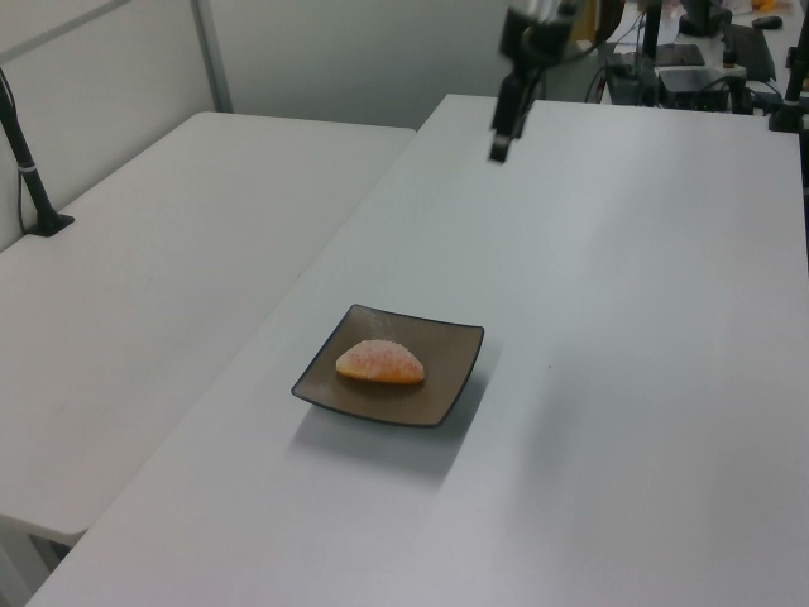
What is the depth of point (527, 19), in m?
0.867
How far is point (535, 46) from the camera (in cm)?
85.2
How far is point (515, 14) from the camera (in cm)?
86.4
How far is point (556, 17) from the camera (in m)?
0.828
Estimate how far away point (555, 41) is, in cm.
85.2
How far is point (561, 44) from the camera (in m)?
0.862
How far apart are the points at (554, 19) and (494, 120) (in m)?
0.124
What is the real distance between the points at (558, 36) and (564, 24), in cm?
2.8
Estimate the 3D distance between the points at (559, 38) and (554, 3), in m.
0.045
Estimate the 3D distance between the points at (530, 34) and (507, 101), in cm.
7.5
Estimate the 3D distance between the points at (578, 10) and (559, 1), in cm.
3.1
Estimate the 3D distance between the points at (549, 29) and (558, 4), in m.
0.029
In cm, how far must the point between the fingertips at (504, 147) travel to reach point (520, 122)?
4.8
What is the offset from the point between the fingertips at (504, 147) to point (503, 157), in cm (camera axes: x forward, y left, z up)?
-4.6, 0.7, -2.1
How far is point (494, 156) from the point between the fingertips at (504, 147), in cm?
5.7
